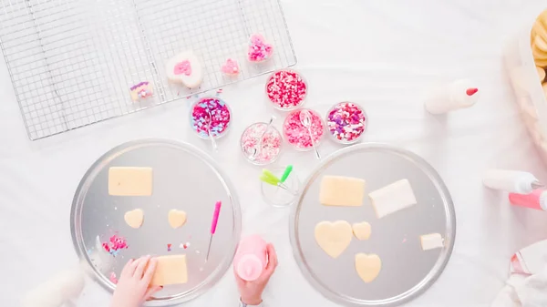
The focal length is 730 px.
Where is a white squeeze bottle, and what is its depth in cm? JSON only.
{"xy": [511, 181], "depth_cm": 138.6}
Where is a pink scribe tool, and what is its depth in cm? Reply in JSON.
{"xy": [213, 225], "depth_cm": 144.3}
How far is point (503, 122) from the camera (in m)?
1.486
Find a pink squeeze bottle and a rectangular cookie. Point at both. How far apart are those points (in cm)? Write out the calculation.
Pink squeeze bottle: at (251, 258), depth ≈ 134.6 cm
Rectangular cookie: at (392, 198), depth ≈ 144.8 cm
Gap across the image ≈ 29.5 cm
Depth gap = 144.8 − 134.6 = 10.2 cm
Straight-line distance = √(gap across the image² + depth gap²) = √(29.5² + 10.2²) = 31.2 cm
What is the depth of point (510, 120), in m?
1.487
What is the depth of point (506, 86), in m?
1.493
